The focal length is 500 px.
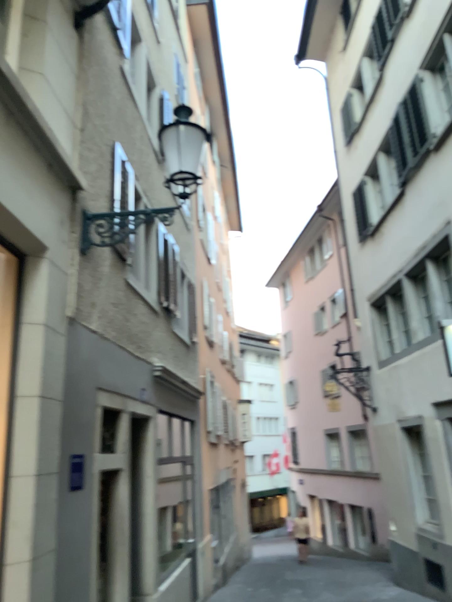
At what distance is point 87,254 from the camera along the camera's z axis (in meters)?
4.57

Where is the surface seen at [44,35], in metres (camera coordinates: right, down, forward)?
(-1.59, -2.30, 4.34)

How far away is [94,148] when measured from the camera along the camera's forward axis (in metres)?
4.87

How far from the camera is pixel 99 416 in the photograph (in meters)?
4.65

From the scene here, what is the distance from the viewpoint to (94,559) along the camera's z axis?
14.1ft

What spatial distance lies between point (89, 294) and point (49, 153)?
4.19 ft

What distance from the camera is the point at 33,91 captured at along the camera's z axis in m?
3.94

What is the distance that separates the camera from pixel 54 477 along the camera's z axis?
12.0ft

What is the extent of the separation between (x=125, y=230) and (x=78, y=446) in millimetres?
2007

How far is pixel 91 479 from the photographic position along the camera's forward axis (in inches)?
172

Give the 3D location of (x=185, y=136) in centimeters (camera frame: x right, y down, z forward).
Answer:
(-37, -149, 456)

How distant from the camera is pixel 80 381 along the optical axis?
4.28 metres

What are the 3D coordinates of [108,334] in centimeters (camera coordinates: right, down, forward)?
(-114, 33, 480)

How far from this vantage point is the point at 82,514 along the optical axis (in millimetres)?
4121
